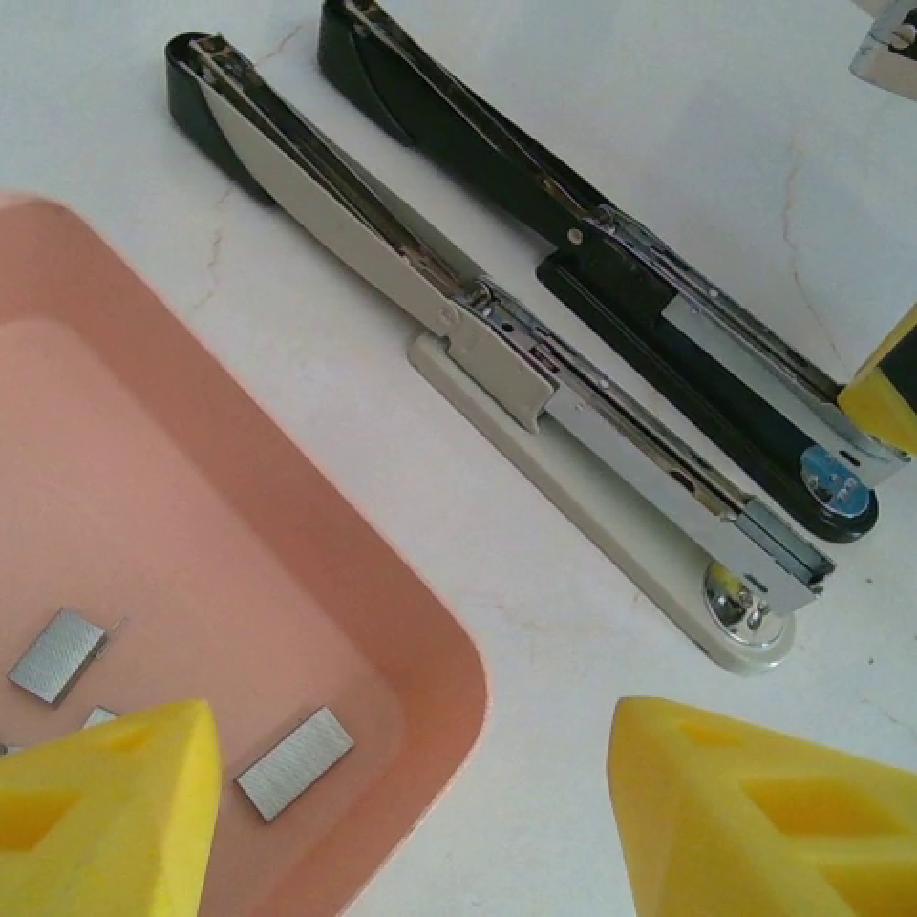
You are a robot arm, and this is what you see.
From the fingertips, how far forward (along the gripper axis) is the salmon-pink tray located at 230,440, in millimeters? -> 106 millimetres
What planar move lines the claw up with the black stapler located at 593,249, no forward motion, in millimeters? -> Right: 66 millimetres, up: 22 millimetres
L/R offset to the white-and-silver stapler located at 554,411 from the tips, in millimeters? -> Right: 44 millimetres
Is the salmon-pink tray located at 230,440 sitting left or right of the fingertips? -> Left
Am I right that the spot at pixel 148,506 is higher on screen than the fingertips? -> Yes
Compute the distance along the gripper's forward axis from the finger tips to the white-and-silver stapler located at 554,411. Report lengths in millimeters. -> 146 millimetres
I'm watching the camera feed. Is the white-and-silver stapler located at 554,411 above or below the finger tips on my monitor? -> Above
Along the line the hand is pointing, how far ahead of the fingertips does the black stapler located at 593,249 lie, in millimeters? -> 208 millimetres
